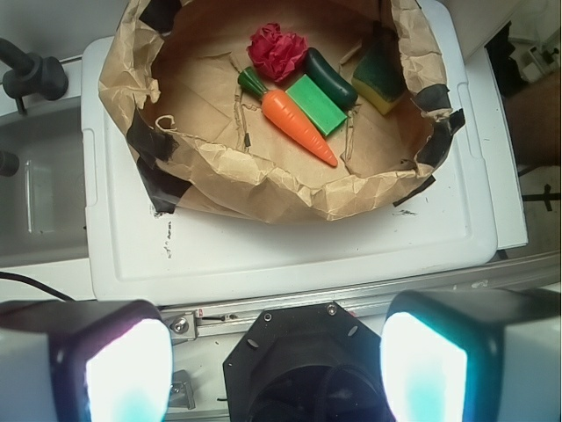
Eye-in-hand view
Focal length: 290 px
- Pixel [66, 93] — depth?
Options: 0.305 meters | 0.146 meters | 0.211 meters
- 0.305 meters
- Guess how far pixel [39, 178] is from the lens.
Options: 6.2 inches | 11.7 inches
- 11.7 inches
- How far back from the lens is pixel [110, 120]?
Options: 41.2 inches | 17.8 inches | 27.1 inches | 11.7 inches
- 11.7 inches
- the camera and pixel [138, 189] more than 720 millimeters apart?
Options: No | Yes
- No
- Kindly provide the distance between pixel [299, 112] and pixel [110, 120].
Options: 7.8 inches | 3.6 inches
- 7.8 inches
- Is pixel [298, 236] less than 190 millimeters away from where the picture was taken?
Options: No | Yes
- No
